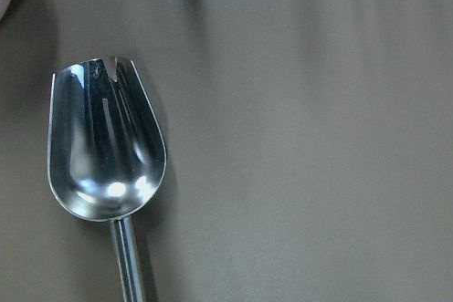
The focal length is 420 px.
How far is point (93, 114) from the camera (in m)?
0.37
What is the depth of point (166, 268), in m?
0.40
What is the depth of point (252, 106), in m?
0.41
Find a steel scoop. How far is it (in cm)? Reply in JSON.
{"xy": [106, 145], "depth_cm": 37.3}
